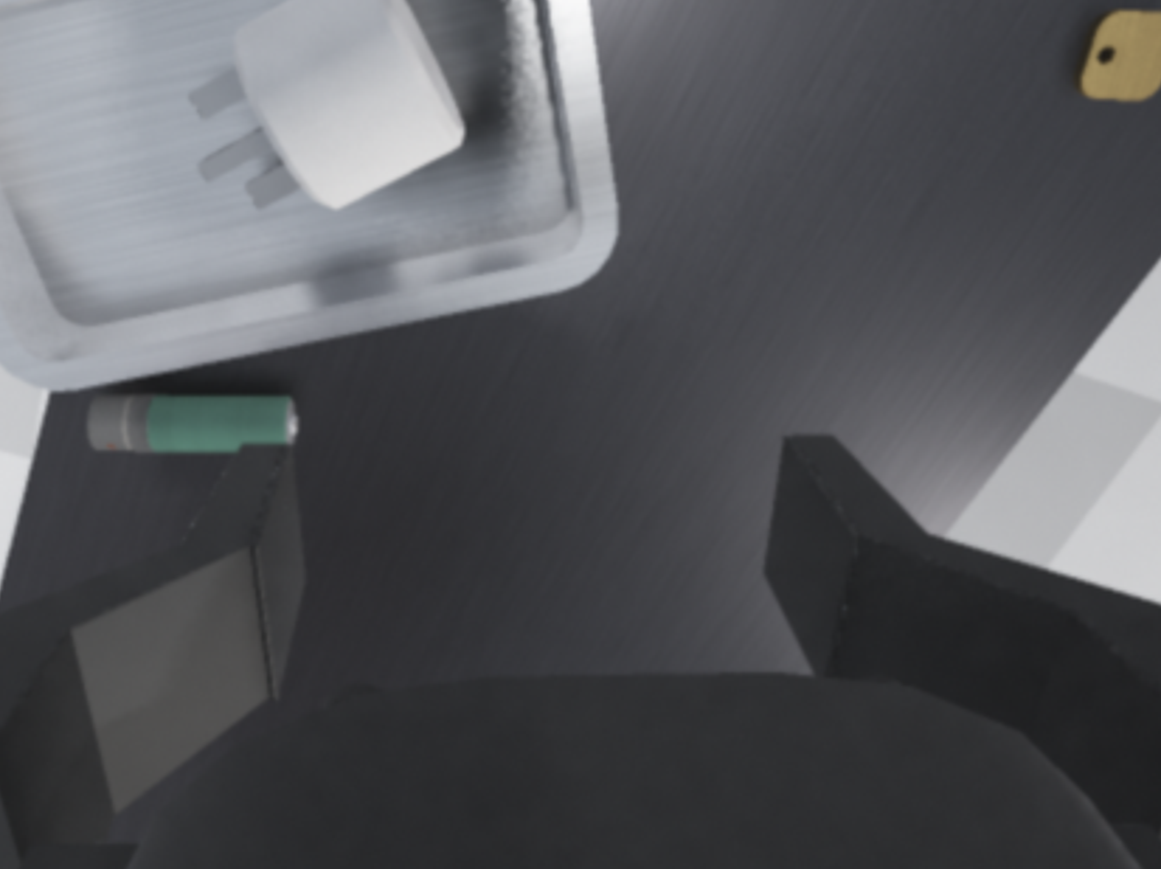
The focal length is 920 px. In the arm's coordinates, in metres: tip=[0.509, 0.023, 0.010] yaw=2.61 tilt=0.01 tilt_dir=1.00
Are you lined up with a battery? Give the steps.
Battery: pixel (189, 423)
Spot straight below the gripper: (503, 282)
Error right in the image: about -0.078 m
Error up in the image: about -0.040 m
Image right, in the arm's axes = (cos(yaw), sin(yaw)) = (cos(2.61), sin(2.61)) = (-0.862, 0.507)
Image up, in the arm's axes = (-sin(yaw), cos(yaw)) = (-0.507, -0.862)
Move = error right * image right + error up * image up = -0.078 * (-0.862, 0.507) + (-0.040) * (-0.507, -0.862) = (0.088, -0.005) m
Goal = tip + move = (0.509, 0.023) + (0.088, -0.005) = (0.597, 0.018) m
Distance to move = sqrt(0.088^2 + (-0.005)^2) = 0.088 m
Lined up (within 0.02 m)? 0.088 >= 0.02, so no
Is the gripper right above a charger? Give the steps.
Charger: pixel (333, 91)
Spot straight below the gripper: (503, 282)
Error right in the image: about -0.032 m
Error up in the image: about 0.044 m
Image right, in the arm's axes = (cos(yaw), sin(yaw)) = (cos(2.61), sin(2.61)) = (-0.862, 0.507)
Image up, in the arm's axes = (-sin(yaw), cos(yaw)) = (-0.507, -0.862)
Move = error right * image right + error up * image up = -0.032 * (-0.862, 0.507) + 0.044 * (-0.507, -0.862) = (0.005, -0.054) m
Goal = tip + move = (0.509, 0.023) + (0.005, -0.054) = (0.514, -0.031) m
Distance to move = sqrt(0.005^2 + (-0.054)^2) = 0.054 m
Lined up (within 0.02 m)? 0.054 >= 0.02, so no
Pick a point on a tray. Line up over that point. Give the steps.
Tray: pixel (113, 139)
Spot straight below the gripper: (503, 282)
Error right in the image: about -0.089 m
Error up in the image: about 0.029 m
Image right, in the arm's axes = (cos(yaw), sin(yaw)) = (cos(2.61), sin(2.61)) = (-0.862, 0.507)
Image up, in the arm's axes = (-sin(yaw), cos(yaw)) = (-0.507, -0.862)
Move = error right * image right + error up * image up = -0.089 * (-0.862, 0.507) + 0.029 * (-0.507, -0.862) = (0.062, -0.070) m
Goal = tip + move = (0.509, 0.023) + (0.062, -0.070) = (0.571, -0.047) m
Distance to move = sqrt(0.062^2 + (-0.070)^2) = 0.094 m
Already lined up (within 0.02 m)? 0.094 >= 0.02, so no
